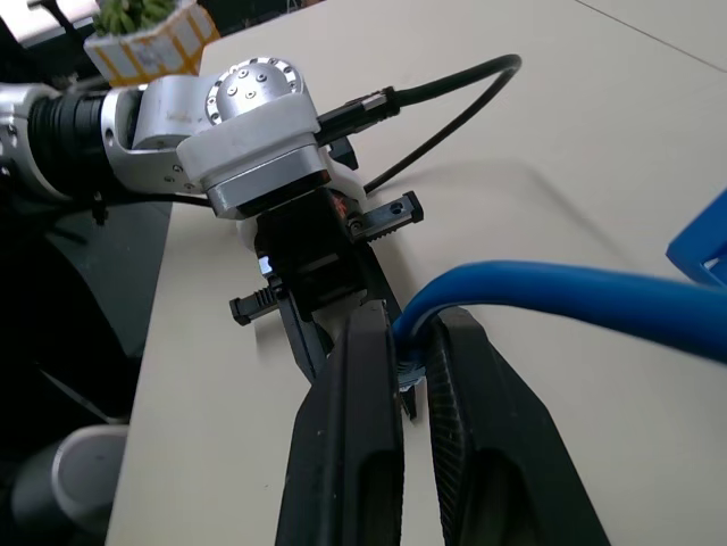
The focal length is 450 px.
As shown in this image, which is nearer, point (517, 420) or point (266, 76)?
point (517, 420)

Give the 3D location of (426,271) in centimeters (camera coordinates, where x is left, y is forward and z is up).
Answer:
(-4.0, 25.9, 0.2)

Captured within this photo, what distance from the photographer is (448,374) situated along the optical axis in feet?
0.230

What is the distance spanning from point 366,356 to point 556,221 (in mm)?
223

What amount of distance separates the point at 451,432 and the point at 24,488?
1.243ft

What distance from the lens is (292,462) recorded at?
2.41 inches

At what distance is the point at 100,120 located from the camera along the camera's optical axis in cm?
23.0

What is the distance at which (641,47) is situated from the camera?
35.0cm

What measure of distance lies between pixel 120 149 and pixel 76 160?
31mm

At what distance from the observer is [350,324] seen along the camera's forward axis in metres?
0.082

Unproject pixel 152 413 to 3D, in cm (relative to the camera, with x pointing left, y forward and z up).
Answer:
(11.2, 24.5, -7.6)

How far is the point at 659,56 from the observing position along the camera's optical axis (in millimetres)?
336

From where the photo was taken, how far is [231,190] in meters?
0.145

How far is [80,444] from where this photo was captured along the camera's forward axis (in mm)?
340

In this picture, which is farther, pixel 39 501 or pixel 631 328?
pixel 39 501

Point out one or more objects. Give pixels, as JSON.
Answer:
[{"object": "blue cable", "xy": [568, 295]}]

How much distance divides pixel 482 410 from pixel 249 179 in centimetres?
10.9
